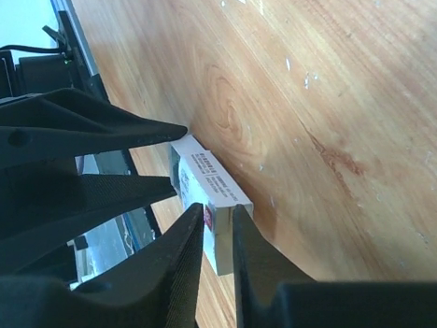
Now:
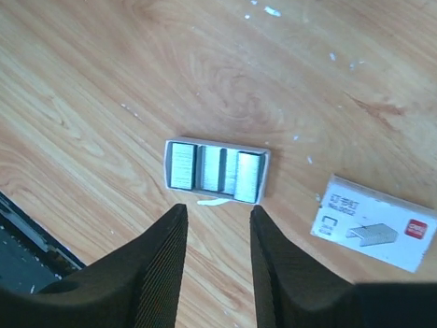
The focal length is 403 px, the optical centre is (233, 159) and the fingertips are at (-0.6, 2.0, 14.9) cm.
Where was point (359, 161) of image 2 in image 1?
[315, 224]
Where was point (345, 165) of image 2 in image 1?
[301, 224]
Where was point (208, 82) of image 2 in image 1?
[203, 80]
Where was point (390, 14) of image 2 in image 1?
out of view
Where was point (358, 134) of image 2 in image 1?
[313, 186]
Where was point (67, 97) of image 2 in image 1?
[144, 78]
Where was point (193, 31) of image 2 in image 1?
[193, 20]
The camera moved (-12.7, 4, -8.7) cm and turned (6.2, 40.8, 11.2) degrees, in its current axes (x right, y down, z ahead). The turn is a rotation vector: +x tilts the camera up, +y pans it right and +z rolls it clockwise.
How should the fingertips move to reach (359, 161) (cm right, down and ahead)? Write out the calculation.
Same point in image 1: (315, 224)
Lens distortion: small
Corrected for the turn = (315, 224) rotated by (-6.2, -40.8, -11.2) degrees = (26, 293)
Disparity in x = 26 - 359 = -333 px
Pixels from centre = 26 - 233 = -207 px
Depth = (focal length * move right - pixels from centre * move ahead) / disparity = (403 * (-12.7) - (-207) * (-8.7)) / (-333) = (-5118.1 - 1800.9) / (-333) = -6919 / (-333) = 20.8 cm
Right of the camera = (x - centre x) * depth / focal length = (359 - 233) * 20.8 / 403 = 6.5 cm
Down from the camera = (y - centre y) * depth / focal length = (161 - 159) * 20.8 / 403 = 0.1 cm
From the fingertips = (right, down, depth) - fingertips = (6.5, 0.1, 20.8) - (-0.6, 2.0, 14.9) = (7.1, -1.9, 5.9) cm
Between the fingers? no
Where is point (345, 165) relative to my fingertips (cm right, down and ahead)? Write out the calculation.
Same point in image 1: (301, 224)
Lens distortion: small
Corrected for the turn = (301, 224) rotated by (-6.2, -40.8, -11.2) degrees = (8, 299)
Disparity in x = 8 - 345 = -337 px
Pixels from centre = 8 - 233 = -225 px
Depth = (focal length * move right - pixels from centre * move ahead) / disparity = (403 * (-12.7) - (-225) * (-8.7)) / (-337) = (-5118.1 - 1957.5) / (-337) = -7075.6 / (-337) = 21.0 cm
Right of the camera = (x - centre x) * depth / focal length = (345 - 233) * 21.0 / 403 = 5.8 cm
Down from the camera = (y - centre y) * depth / focal length = (165 - 159) * 21.0 / 403 = 0.3 cm
From the fingertips = (right, down, depth) - fingertips = (5.8, 0.3, 21.0) - (-0.6, 2.0, 14.9) = (6.4, -1.7, 6.1) cm
Between the fingers? no
